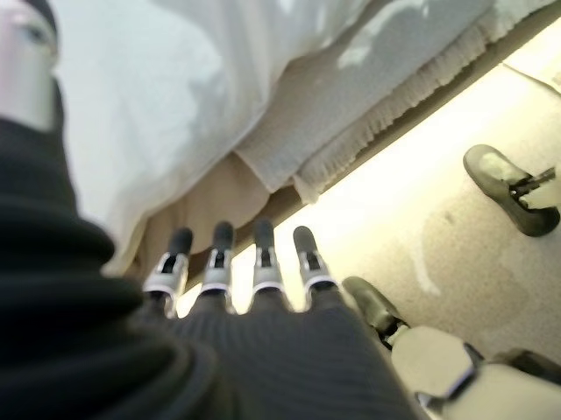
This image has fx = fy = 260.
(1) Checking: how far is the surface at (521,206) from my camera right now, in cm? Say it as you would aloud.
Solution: forty-three centimetres
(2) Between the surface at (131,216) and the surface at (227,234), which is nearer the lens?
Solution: the surface at (227,234)
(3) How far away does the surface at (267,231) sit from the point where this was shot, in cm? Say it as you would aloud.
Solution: fourteen centimetres
